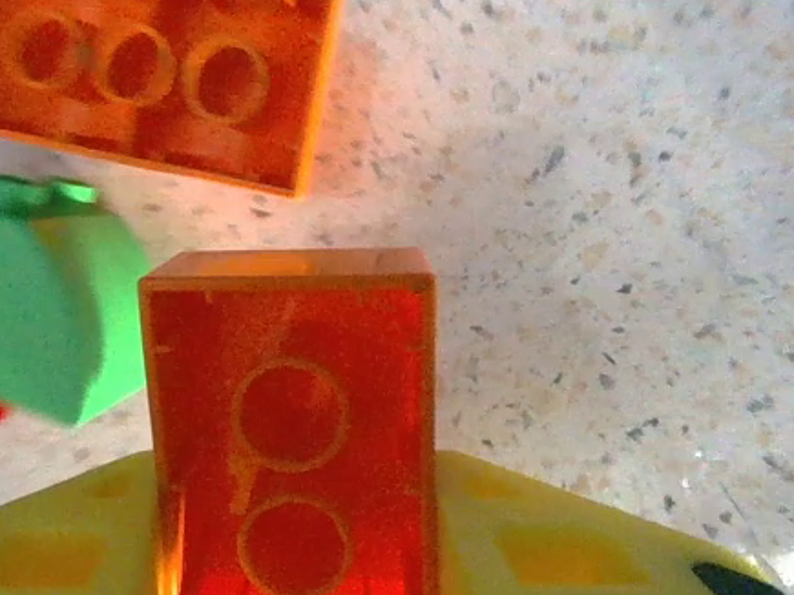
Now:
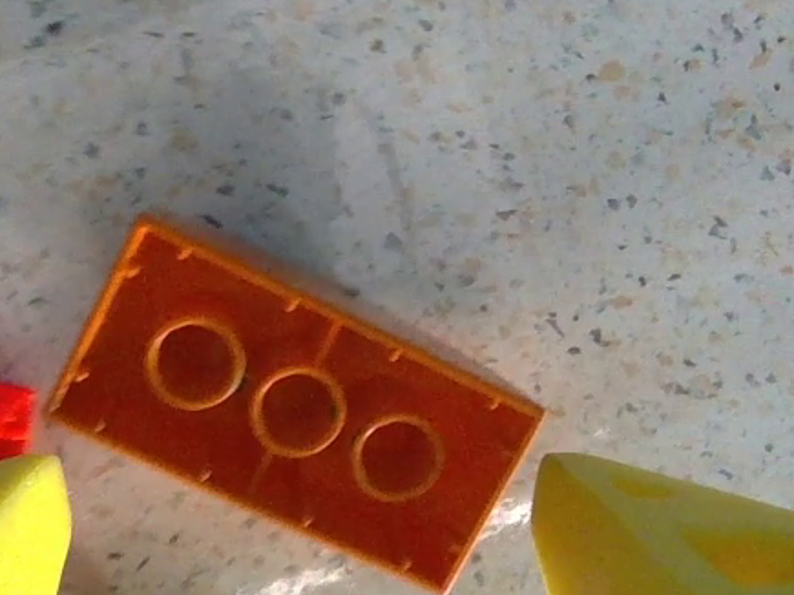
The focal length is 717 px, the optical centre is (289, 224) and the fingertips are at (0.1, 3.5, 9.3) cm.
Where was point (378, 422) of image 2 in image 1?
[205, 55]
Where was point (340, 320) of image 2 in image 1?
out of view
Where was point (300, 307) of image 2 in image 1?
out of view
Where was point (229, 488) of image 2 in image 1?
[85, 146]
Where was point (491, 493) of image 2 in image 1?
[313, 87]
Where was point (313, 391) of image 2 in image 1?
[145, 46]
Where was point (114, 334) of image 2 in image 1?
out of view
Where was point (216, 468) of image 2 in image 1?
[79, 130]
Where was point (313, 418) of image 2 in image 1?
[147, 68]
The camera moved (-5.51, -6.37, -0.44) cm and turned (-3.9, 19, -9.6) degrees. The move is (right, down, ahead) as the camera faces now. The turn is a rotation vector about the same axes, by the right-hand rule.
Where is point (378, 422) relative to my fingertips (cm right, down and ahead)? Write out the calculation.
Same point in image 1: (205, 55)
Lens distortion: small
With the camera's turn undone = (205, 55) rotated by (3.9, -19, 9.6) degrees = (-20, -51)
Shift in y = -51 - 422 = -473 px
Pixels from centre = -51 - 224 = -275 px
Depth = (focal length × move down - pixels from centre × move ahead) / shift = (717 × (-6.37) - (-275) × (-0.44)) / (-473) = (-4567.29 - 121) / (-473) = -4688.29 / (-473) = 9.9 cm
Right of the camera = (x - centre x) × depth / focal length = (378 - 289) × 9.9 / 717 = 1.2 cm
Down from the camera = (y - centre y) × depth / focal length = (422 - 224) × 9.9 / 717 = 2.7 cm
Offset = (right, down, depth) - fingertips = (1.2, 2.7, 9.9) - (0.1, 3.5, 9.3) = (1.1, -0.8, 0.6) cm
Is that point where the fingertips would close? maybe
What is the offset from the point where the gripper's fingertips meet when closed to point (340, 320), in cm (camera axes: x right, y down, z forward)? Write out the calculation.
Same point in image 1: out of view, so can't triangulate
Depth by eye ≈ 9.6 cm
Right of the camera = (x - centre x) × depth / focal length = (340 - 289) × 9.6 / 717 = 0.7 cm
Down from the camera = (y - centre y) × depth / focal length = (320 - 224) × 9.6 / 717 = 1.3 cm
Offset = (right, down, depth) - fingertips = (0.7, 1.3, 9.6) - (0.1, 3.5, 9.3) = (0.6, -2.2, 0.3) cm
Is that point where the fingertips would close? no
